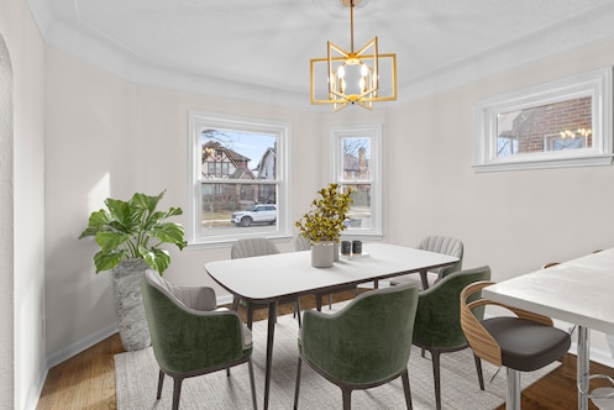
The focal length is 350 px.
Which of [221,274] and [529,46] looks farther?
[529,46]

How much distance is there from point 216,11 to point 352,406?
2.88m

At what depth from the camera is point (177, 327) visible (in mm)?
1769

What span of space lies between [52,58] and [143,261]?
1.77 m

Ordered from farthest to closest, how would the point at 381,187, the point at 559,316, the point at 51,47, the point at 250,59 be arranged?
1. the point at 381,187
2. the point at 250,59
3. the point at 51,47
4. the point at 559,316

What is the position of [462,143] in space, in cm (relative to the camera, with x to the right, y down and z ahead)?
(168, -66, 373)

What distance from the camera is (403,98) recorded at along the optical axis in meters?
4.36

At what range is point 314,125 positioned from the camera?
4.80 meters

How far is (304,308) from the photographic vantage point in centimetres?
406

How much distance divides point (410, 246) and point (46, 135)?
3.84 metres

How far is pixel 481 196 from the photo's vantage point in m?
3.56

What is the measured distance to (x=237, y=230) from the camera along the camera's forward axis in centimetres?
437

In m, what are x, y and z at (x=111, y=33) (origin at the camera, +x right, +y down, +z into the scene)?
(-1.64, -1.44, 2.87)

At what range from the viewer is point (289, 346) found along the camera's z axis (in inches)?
121

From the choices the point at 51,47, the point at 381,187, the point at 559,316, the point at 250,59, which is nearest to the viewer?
the point at 559,316

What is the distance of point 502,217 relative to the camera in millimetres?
3392

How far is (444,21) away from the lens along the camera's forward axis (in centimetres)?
272

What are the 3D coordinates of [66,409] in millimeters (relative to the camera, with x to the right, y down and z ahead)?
(-1507, 1277, 2175)

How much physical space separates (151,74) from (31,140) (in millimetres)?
1714

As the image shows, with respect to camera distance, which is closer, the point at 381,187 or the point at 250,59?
the point at 250,59

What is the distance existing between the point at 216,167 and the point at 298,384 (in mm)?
2832

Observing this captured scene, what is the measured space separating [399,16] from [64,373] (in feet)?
12.1

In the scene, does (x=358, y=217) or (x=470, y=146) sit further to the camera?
(x=358, y=217)
